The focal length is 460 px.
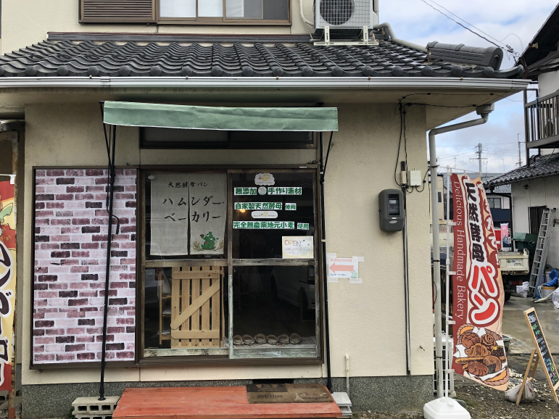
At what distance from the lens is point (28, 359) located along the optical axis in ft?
16.6

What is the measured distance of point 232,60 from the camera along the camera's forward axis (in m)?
5.46

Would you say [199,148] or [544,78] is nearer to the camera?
[199,148]

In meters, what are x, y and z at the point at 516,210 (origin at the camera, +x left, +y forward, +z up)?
(-8.85, 18.11, -0.03)

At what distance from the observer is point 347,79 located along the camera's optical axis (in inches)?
188

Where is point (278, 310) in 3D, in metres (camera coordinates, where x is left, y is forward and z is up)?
(0.02, 5.66, -1.22)

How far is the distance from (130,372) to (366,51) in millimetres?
5092

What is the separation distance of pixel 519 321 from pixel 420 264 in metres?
6.63

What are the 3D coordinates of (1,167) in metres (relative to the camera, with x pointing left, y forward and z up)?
(3.76, 6.03, 0.57)

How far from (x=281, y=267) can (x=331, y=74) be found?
7.52 ft

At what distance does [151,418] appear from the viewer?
451 cm

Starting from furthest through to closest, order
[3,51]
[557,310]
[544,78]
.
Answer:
[544,78]
[557,310]
[3,51]

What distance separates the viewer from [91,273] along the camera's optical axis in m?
5.15

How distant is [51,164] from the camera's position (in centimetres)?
517

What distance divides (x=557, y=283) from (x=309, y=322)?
449 inches

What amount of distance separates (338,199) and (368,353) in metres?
1.81

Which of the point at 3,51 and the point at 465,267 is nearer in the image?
the point at 465,267

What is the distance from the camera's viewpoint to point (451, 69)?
16.5 feet

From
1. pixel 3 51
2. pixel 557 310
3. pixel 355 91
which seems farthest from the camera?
pixel 557 310

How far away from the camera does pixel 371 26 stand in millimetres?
6831

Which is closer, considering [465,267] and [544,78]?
[465,267]

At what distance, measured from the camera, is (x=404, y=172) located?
5553 millimetres

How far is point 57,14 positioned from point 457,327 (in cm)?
691
